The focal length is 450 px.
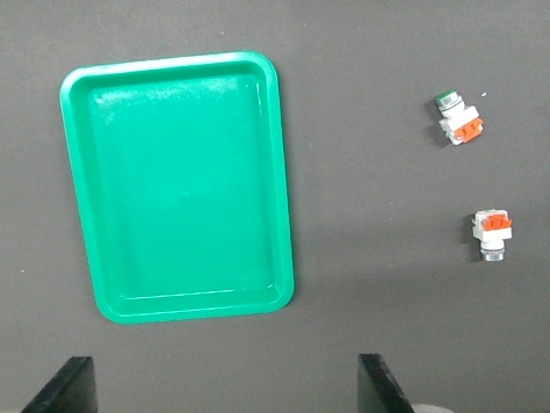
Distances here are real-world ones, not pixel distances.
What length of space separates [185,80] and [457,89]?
1.124 ft

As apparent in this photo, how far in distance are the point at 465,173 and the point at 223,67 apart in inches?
13.40

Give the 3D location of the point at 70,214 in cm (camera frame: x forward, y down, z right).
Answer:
(58.8, 1.0, -27.4)

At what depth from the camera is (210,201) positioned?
589 millimetres

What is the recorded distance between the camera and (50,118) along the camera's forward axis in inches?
22.18

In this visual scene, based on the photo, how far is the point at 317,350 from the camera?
0.640 meters

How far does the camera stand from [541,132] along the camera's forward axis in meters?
0.591

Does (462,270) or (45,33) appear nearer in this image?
(45,33)

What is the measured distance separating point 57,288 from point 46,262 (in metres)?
0.039

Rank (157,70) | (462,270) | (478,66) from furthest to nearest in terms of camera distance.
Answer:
(462,270)
(478,66)
(157,70)

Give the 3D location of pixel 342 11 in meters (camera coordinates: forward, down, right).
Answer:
(0.553, -0.238, 0.082)

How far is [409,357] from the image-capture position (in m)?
0.647

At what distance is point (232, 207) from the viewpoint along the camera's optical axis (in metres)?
0.592

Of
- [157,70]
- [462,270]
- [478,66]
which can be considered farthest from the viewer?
[462,270]

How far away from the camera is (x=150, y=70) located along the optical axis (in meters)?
0.534

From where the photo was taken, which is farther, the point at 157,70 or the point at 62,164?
the point at 62,164

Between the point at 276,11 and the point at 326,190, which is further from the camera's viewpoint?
the point at 326,190

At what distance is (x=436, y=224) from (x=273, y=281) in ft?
0.763

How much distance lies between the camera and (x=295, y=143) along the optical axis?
1.906 feet

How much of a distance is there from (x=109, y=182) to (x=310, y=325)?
33.6 centimetres

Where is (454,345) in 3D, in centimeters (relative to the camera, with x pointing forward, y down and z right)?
(64.6, 19.8, 25.5)

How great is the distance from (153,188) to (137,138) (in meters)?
0.067

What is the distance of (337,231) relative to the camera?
0.607 meters
